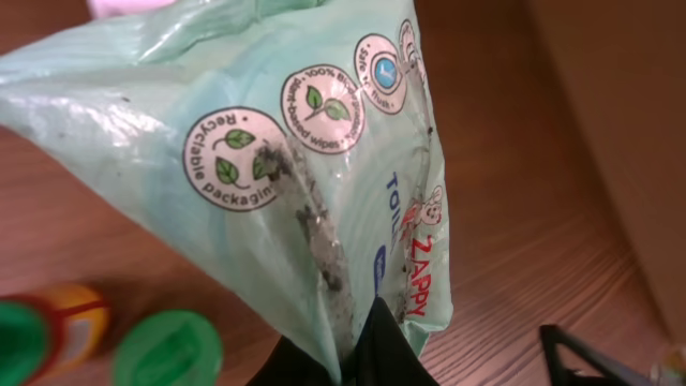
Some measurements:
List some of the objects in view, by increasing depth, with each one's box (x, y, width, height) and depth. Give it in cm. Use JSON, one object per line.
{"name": "green plastic lid", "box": [114, 310, 109, 76], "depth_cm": 22.6}
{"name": "brown cardboard box", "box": [530, 0, 156, 343], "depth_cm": 59.0}

